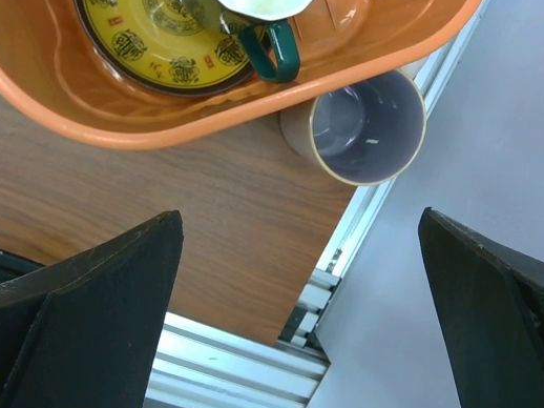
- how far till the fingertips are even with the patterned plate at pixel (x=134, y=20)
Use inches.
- Roughly 7.8 in.
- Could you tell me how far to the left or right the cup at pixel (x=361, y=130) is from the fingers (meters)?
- For the cup at pixel (x=361, y=130): 0.055 m to the right.
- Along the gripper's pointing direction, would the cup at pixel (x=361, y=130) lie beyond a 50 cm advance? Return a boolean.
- False
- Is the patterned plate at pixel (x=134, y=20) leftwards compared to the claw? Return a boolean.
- True
